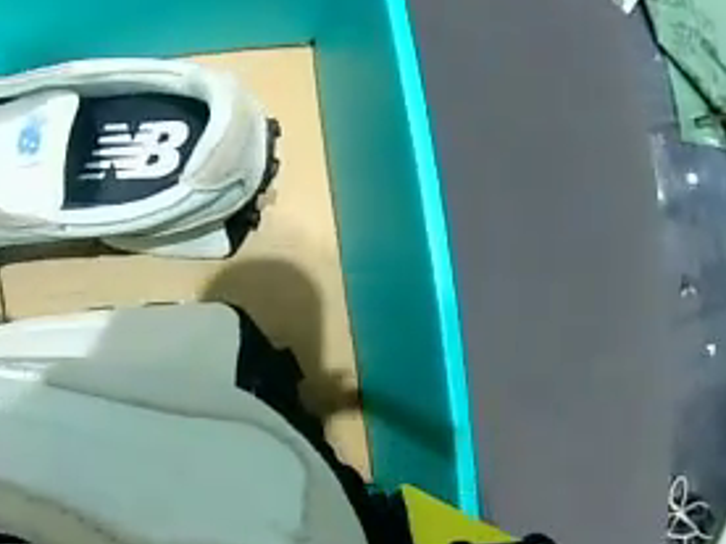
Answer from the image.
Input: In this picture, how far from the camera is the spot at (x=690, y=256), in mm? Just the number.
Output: 1443
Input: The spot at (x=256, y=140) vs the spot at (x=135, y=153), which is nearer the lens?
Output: spot at (x=256, y=140)
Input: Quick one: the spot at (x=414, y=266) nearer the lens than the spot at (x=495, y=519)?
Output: Yep.
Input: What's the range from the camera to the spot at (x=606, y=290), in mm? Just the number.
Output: 401
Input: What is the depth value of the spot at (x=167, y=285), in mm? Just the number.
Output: 309
